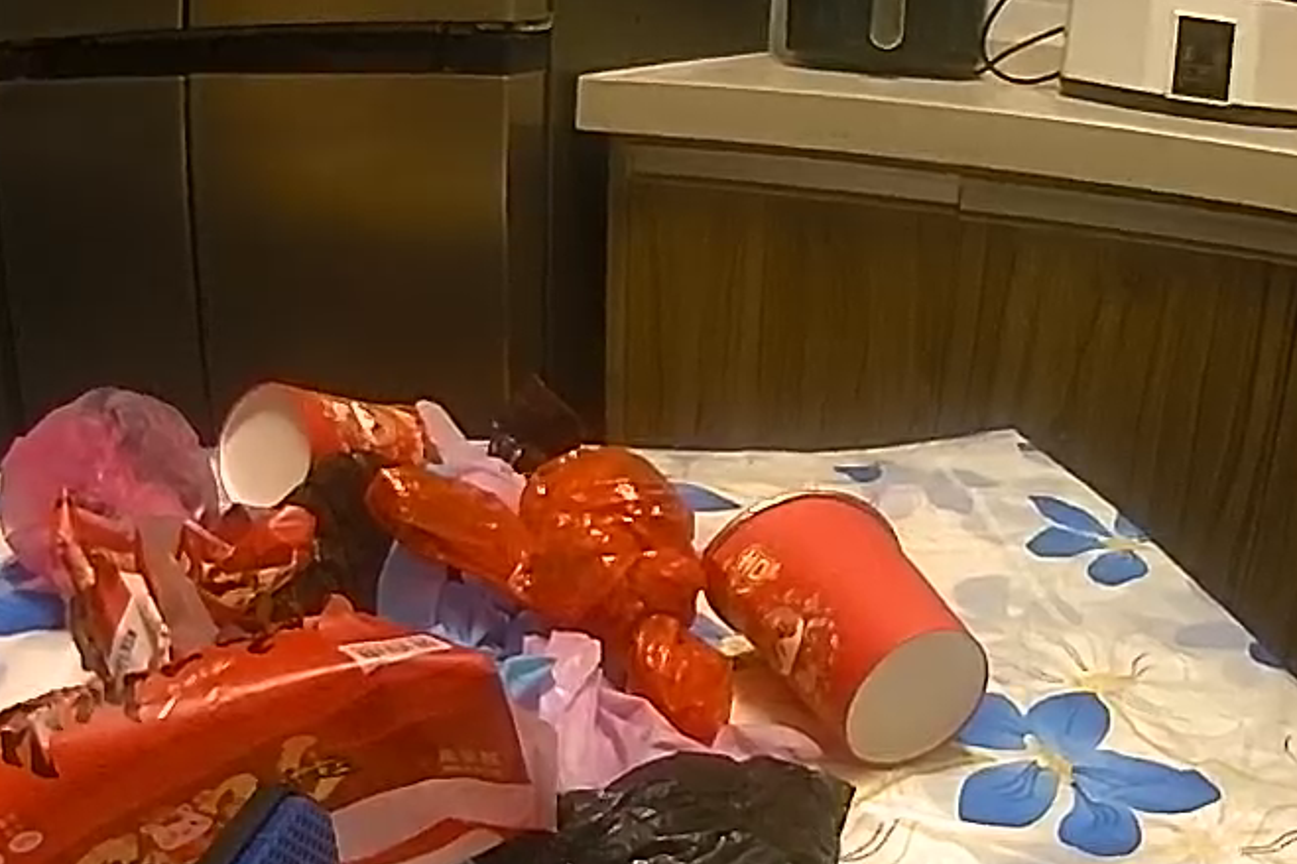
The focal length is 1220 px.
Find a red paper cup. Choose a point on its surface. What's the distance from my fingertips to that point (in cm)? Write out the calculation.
Where the fingertips would meet: at (826, 780), depth ~ 13.1 cm
Red paper cup: at (819, 581), depth ~ 38.8 cm
Ahead = object depth - fingertip depth = 38.8 - 13.1 = 25.7 cm
Right of the fingertips ~ -0.2 cm
Down from the fingertips ~ 0.3 cm
Distance = sqrt(ahead**2 + right**2 + down**2) = sqrt(25.7**2 + (-0.2)**2 + 0.3**2) = 25.7 cm
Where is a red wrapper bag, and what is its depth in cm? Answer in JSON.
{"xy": [75, 803], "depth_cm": 19.8}
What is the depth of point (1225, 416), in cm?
100.8
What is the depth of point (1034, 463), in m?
0.71
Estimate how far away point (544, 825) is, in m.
0.27
